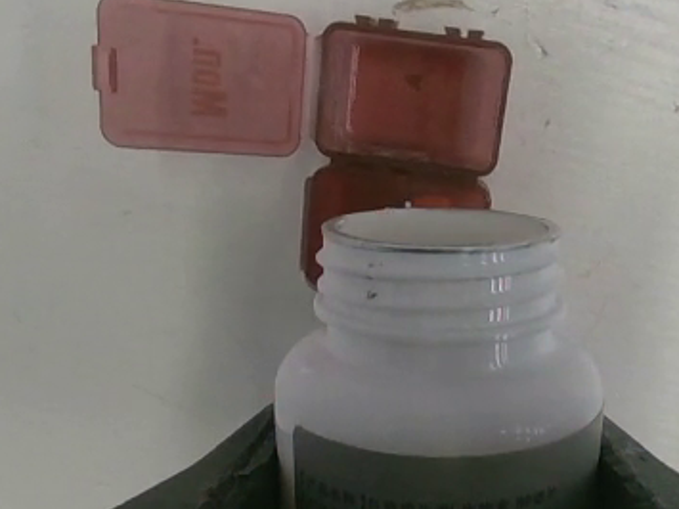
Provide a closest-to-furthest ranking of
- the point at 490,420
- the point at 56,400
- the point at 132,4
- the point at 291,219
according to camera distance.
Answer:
the point at 490,420
the point at 132,4
the point at 291,219
the point at 56,400

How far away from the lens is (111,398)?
213 mm

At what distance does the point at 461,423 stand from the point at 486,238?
0.084 ft

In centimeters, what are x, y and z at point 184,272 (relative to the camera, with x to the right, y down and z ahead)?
(-3.9, 0.5, 19.8)

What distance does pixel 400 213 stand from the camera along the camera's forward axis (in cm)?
12.1

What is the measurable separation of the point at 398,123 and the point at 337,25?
0.022 meters

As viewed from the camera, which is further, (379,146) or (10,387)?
(10,387)

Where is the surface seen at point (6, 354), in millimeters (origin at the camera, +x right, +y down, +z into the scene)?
(-90, 28, 215)

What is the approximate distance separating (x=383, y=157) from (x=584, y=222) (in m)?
0.053

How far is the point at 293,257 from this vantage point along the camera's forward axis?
19.1 centimetres

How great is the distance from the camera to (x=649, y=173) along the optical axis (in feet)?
0.552

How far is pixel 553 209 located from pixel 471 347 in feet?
0.290

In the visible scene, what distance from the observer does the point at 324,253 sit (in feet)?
0.352

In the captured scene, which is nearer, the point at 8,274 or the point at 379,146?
the point at 379,146

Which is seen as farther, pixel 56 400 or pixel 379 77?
pixel 56 400

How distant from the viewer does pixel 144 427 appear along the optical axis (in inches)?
8.39

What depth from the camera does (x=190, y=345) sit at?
0.203m

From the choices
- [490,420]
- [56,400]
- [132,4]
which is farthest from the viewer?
[56,400]

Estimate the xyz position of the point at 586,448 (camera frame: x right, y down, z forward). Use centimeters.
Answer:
(3.5, 2.7, 10.0)

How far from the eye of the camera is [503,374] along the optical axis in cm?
9.7

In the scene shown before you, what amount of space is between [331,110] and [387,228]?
0.056 metres

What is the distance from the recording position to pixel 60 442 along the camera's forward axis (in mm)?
220

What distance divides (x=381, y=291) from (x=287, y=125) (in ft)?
0.231
